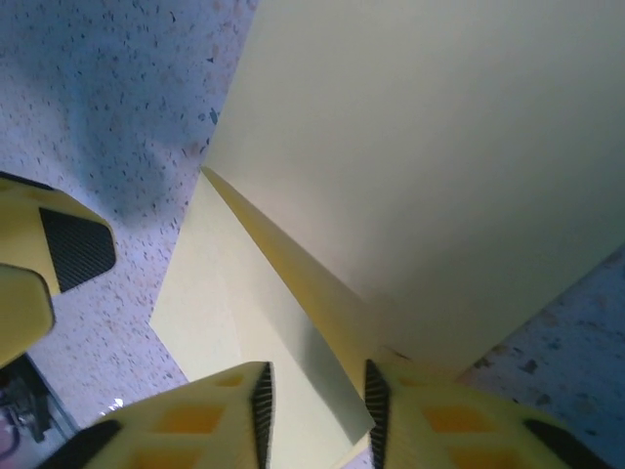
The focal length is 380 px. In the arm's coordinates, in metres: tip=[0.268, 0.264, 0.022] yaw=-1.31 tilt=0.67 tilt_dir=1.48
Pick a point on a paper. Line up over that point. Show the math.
Paper: pixel (227, 312)
Where the gripper would land: (350, 354)
Error right in the image ≈ -0.051 m
Error up in the image ≈ -0.001 m
Image right, in the arm's axes = (cos(yaw), sin(yaw)) = (cos(-1.31), sin(-1.31)) = (0.258, -0.966)
Image up, in the arm's axes = (-sin(yaw), cos(yaw)) = (0.966, 0.258)
Move = error right * image right + error up * image up = -0.051 * (0.258, -0.966) + (-0.001) * (0.966, 0.258) = (-0.014, 0.049) m
Target = tip + move = (0.268, 0.264) + (-0.014, 0.049) = (0.254, 0.313) m
Distance to move = sqrt((-0.014)^2 + 0.049^2) = 0.051 m
Lined up before the move (within 0.02 m)? 0.051 >= 0.02, so no
